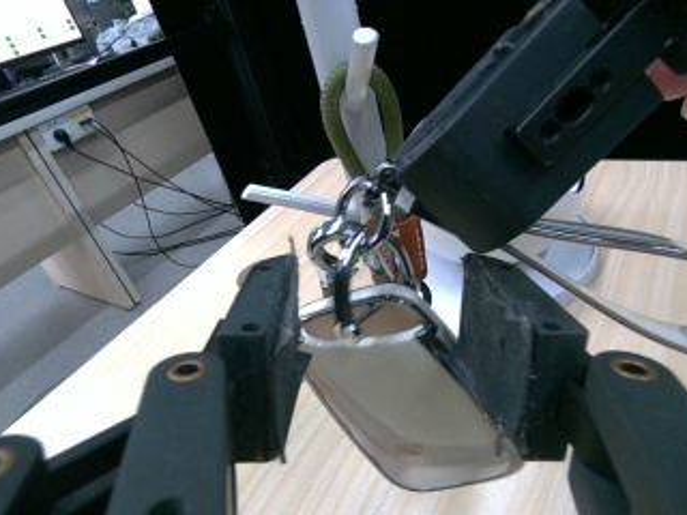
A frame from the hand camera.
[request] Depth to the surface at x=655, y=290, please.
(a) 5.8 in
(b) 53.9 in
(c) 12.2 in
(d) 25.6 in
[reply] c
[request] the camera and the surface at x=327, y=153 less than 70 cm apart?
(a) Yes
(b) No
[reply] b
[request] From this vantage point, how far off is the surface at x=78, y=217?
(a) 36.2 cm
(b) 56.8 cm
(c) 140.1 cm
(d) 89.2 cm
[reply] c
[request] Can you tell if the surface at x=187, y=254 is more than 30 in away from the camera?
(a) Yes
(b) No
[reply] a
